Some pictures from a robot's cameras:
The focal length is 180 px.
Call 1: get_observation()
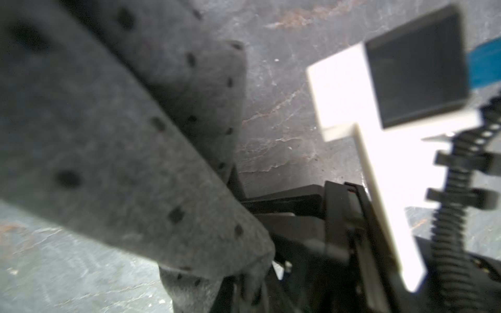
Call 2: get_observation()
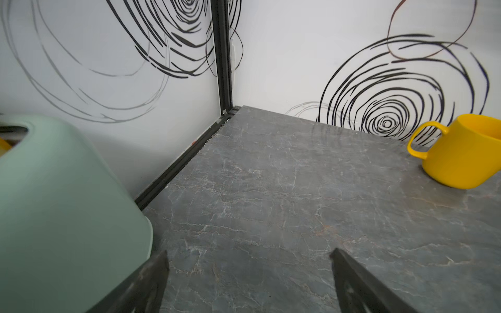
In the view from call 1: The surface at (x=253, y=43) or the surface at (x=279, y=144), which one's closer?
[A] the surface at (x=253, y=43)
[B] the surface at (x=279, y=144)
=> A
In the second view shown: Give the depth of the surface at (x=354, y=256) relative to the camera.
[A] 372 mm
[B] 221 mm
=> B
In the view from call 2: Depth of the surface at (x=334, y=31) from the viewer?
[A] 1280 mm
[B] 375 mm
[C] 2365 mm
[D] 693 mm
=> B
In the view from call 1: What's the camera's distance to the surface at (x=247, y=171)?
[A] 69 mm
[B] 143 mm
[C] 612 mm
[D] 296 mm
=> B
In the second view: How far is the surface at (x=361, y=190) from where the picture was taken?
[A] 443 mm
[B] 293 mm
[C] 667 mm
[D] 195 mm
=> B
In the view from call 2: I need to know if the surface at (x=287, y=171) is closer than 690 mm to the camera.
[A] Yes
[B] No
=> A
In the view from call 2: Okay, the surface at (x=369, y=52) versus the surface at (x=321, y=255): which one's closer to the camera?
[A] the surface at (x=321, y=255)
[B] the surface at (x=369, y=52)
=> A
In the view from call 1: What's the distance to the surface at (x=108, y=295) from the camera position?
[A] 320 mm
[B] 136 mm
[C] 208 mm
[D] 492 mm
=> B
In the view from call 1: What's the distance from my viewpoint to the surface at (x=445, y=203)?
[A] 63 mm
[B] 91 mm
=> A
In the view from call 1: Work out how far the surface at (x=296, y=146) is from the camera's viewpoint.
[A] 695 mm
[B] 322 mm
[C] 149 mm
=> C
